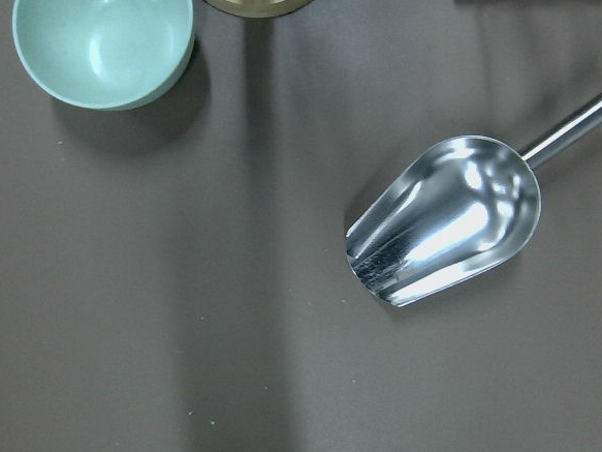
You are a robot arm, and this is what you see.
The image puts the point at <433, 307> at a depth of 15 inches.
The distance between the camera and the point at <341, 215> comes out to 15 inches.
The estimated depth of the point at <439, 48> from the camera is 15 inches.
